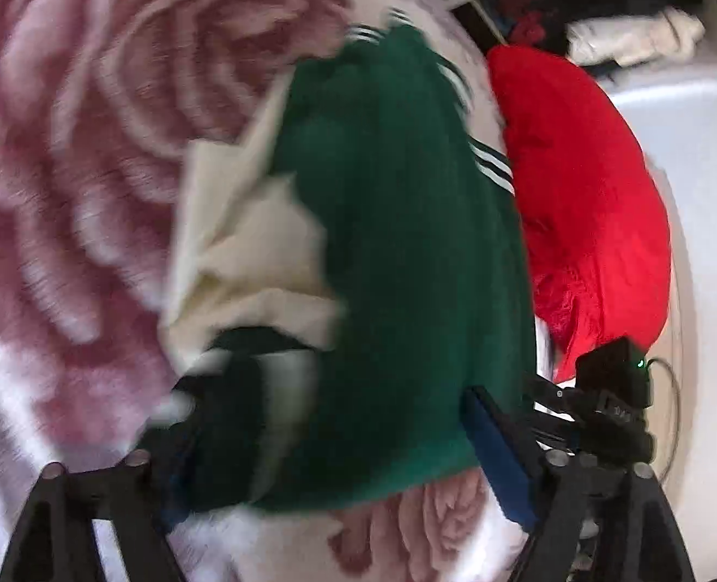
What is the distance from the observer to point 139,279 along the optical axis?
187mm

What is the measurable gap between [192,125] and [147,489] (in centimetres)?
25.4

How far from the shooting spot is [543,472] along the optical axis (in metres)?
0.069

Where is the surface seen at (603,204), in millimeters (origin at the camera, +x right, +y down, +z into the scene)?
(535, -190, 570)

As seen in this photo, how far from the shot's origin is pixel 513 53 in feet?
2.153

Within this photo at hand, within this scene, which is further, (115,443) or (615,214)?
(615,214)

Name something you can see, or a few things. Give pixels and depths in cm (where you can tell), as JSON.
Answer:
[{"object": "green light", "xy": [640, 364]}, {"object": "red garment", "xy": [590, 197], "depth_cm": 56.4}, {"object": "floral blanket", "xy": [71, 171], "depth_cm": 15.1}]

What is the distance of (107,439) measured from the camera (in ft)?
0.516

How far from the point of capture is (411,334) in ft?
0.474

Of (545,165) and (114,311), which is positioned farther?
(545,165)

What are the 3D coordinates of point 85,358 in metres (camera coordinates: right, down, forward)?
(-0.170, 0.041, 0.155)

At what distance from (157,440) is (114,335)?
146 millimetres

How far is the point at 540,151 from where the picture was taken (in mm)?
559

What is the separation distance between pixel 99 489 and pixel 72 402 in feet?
0.498

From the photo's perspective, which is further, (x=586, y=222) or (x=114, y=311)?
(x=586, y=222)

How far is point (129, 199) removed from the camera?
185 millimetres

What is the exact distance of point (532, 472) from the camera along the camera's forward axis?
0.229 feet

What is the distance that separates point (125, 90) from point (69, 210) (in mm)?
104
